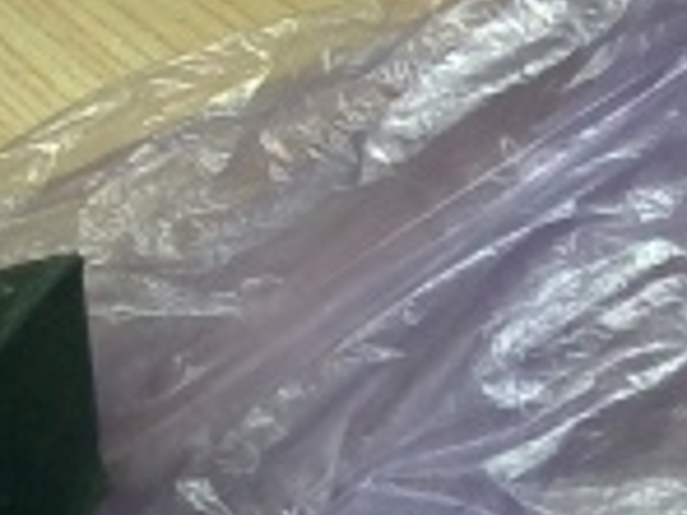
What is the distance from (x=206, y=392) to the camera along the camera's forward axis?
4.16 inches

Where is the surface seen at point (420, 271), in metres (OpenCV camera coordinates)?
(0.009, 0.002, 0.111)

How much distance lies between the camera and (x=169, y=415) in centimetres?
10.1

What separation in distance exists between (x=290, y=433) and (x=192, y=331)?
1.6 centimetres

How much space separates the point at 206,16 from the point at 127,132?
0.02 metres

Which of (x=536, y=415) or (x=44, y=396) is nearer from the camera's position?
(x=44, y=396)

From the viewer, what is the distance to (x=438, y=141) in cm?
11.9

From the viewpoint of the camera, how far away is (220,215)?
117 millimetres

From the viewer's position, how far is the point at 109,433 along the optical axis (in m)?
0.10

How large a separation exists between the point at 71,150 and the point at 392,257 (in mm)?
41

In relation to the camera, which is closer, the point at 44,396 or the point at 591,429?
the point at 44,396

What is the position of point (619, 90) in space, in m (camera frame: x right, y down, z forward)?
(0.034, -0.020, 0.121)

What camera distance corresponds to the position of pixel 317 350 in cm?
10.8

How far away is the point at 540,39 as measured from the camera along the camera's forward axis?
12.5 cm

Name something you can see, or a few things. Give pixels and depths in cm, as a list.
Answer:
- purple plastic bag [545,276]: 10.9 cm

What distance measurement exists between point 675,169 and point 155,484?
2.65 inches

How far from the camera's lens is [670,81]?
12.1 centimetres
